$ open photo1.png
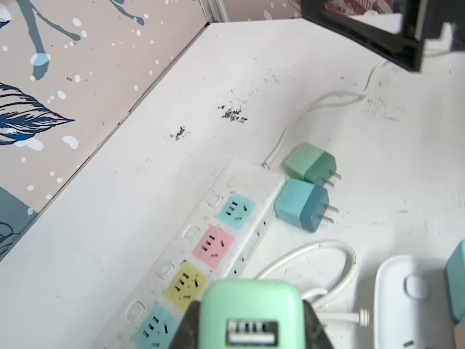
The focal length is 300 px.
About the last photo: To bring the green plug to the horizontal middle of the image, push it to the left.
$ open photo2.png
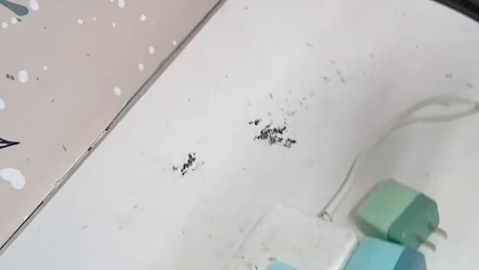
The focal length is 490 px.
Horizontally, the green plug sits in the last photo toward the right.
